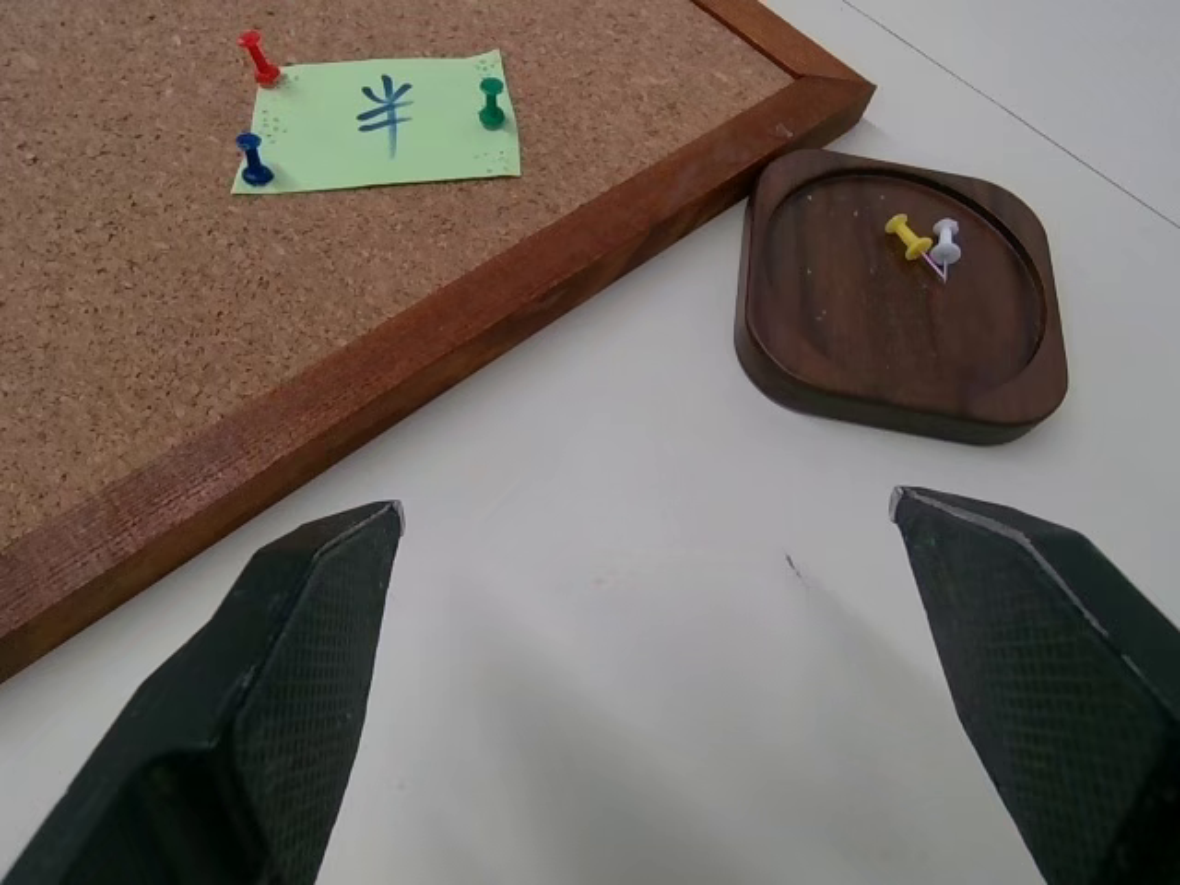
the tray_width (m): 0.09
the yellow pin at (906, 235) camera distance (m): 0.21
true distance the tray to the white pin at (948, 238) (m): 0.06
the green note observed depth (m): 0.21
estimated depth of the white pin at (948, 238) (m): 0.21
